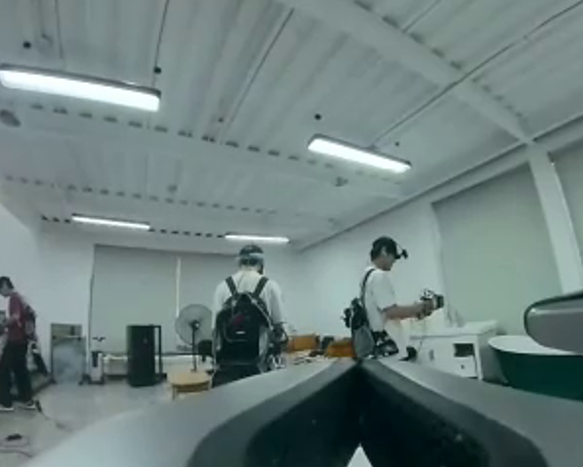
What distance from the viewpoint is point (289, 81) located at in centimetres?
232.9

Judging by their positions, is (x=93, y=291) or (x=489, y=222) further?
(x=93, y=291)

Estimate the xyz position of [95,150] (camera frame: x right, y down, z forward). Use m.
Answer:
(-2.345, -0.931, 3.253)

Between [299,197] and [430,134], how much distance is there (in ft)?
7.939

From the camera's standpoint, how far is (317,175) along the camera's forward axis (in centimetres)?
381.3

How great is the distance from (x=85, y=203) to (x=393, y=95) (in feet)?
15.918

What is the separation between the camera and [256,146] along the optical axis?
11.003 ft

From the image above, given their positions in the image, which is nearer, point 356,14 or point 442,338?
point 356,14

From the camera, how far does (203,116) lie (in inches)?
110.06

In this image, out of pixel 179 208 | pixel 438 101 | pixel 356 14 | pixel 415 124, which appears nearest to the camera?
pixel 356 14

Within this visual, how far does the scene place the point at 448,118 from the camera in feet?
9.029

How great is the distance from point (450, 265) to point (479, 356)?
58.03 inches

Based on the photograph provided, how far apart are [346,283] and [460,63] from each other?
4874 mm

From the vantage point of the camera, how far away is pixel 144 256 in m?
5.998

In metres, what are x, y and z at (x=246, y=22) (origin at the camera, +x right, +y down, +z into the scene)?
(-0.364, -1.417, 1.772)

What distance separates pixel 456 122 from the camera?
280.8 centimetres

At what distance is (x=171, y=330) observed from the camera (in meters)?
6.169

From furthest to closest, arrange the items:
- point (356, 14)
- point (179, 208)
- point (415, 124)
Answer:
point (179, 208), point (415, 124), point (356, 14)

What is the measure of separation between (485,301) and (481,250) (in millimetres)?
698

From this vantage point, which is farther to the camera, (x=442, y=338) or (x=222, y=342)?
(x=442, y=338)

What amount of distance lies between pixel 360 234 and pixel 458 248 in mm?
2341

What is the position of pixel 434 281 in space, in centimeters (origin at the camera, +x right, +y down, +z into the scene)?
(211.4, 75.5, 405.9)

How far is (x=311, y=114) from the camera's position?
2.783 metres
